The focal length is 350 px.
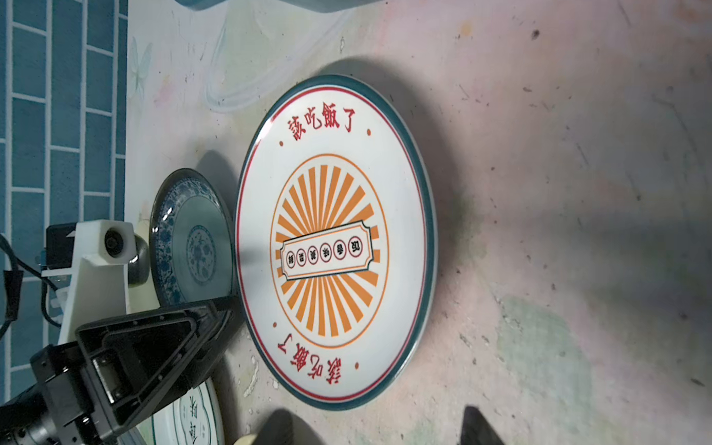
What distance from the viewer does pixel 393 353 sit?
6.76 inches

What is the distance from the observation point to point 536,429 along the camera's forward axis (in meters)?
0.138

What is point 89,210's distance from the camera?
0.582 metres

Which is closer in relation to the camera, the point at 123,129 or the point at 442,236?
the point at 442,236

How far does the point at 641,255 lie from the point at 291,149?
201 mm

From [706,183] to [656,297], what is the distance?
3.6 cm

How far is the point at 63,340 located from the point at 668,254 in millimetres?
328

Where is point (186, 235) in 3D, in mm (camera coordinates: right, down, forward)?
(-171, 12, 356)

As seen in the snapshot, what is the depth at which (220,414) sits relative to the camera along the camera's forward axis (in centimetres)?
31.0

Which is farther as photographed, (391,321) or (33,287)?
(33,287)

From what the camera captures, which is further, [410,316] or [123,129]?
[123,129]

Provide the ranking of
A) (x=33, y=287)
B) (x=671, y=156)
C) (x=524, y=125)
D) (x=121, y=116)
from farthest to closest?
(x=121, y=116)
(x=33, y=287)
(x=524, y=125)
(x=671, y=156)

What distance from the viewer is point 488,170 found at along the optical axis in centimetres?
15.2

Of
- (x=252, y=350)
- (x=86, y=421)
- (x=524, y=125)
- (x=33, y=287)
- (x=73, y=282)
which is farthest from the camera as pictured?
(x=33, y=287)

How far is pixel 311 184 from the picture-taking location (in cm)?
23.4

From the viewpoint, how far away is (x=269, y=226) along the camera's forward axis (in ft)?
0.852

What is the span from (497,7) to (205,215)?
28.5 cm

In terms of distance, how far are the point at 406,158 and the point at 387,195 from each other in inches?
1.08

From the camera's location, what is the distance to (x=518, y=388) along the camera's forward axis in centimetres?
14.3

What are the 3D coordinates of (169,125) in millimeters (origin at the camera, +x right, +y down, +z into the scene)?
(-223, -108, 421)

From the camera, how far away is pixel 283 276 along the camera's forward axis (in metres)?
0.254

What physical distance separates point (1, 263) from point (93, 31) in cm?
35.5

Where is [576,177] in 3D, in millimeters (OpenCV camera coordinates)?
(83, -16, 128)
